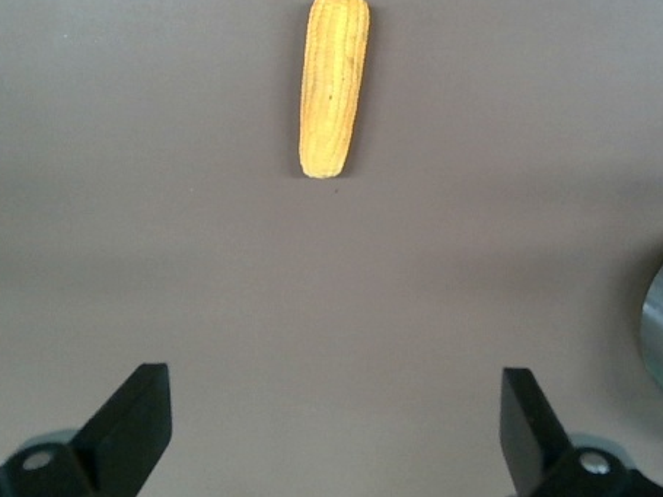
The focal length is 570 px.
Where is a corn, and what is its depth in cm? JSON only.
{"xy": [337, 31], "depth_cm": 45.6}
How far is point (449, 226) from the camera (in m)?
0.539
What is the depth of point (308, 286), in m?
0.549
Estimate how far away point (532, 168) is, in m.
0.529
